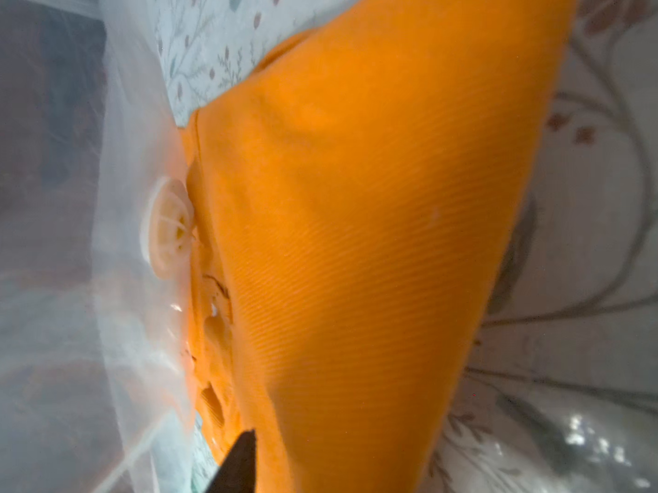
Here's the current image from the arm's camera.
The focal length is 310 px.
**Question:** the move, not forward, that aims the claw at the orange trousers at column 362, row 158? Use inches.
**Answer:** 0.5 right; 3.0 up

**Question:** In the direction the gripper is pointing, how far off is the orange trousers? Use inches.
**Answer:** 1.1

